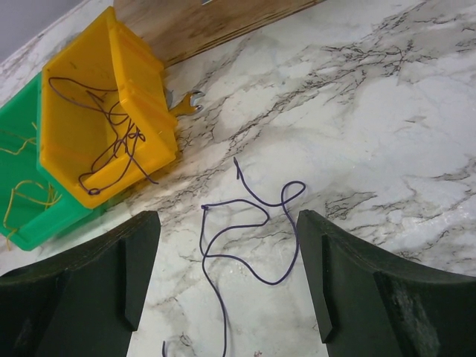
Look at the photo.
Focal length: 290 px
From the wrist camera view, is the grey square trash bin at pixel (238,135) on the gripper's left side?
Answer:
Grey square trash bin not found
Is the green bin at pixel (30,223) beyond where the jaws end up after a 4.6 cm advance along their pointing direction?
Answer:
Yep
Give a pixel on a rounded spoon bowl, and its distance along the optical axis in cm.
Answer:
No rounded spoon bowl in view
